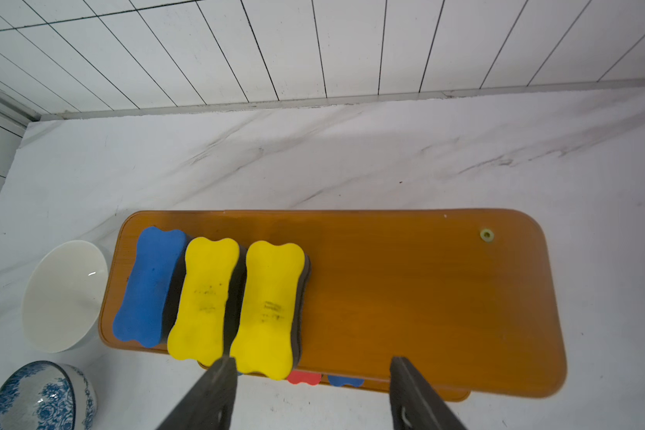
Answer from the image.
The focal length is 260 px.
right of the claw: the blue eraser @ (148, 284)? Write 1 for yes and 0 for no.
0
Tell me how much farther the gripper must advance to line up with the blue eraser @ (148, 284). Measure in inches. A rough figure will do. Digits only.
3
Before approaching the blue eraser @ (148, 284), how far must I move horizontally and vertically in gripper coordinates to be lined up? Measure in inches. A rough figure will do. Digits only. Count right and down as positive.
-4, 1
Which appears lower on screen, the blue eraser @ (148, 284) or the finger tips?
the finger tips
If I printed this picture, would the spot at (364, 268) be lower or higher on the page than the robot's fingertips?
higher
